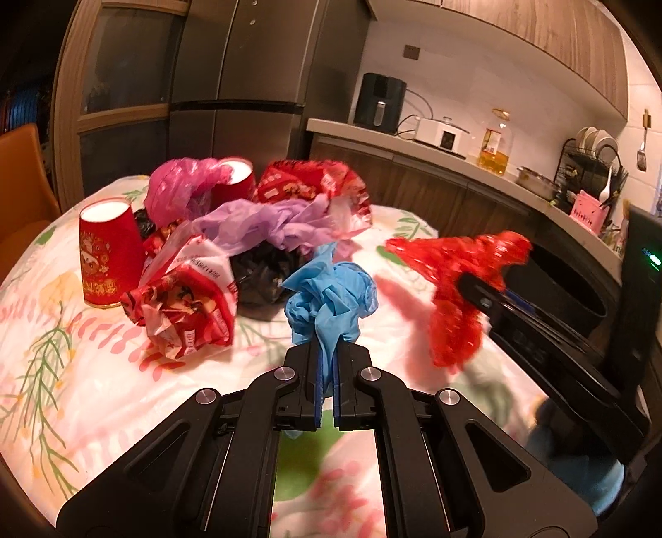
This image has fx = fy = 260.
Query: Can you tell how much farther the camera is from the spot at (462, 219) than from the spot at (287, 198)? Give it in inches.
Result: About 21.6 inches.
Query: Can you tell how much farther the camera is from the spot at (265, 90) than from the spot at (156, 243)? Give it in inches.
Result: About 21.9 inches.
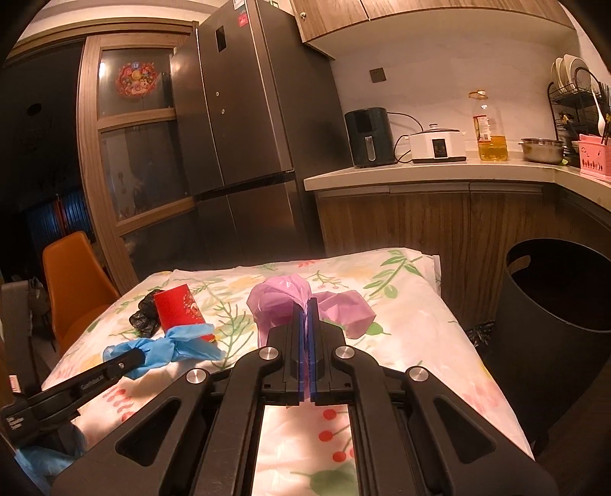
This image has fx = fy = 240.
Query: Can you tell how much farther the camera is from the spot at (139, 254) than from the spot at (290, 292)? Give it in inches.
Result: About 36.6 inches.
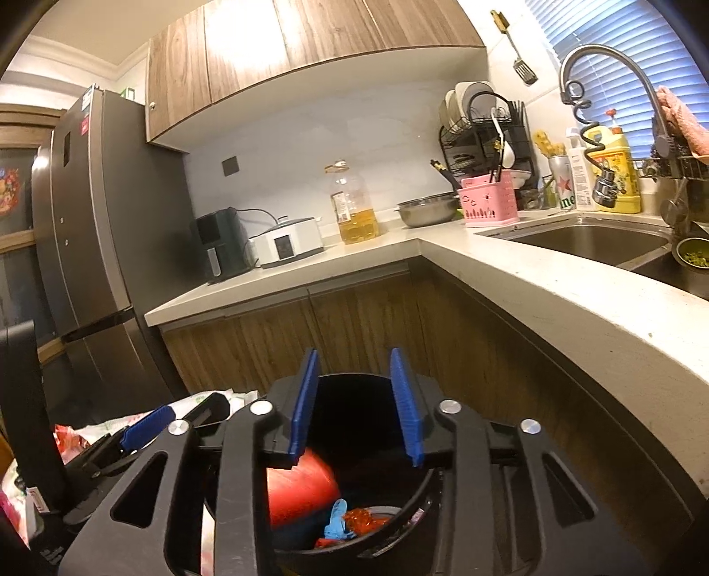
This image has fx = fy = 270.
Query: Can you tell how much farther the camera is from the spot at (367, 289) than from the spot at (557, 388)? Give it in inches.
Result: About 21.9 inches.
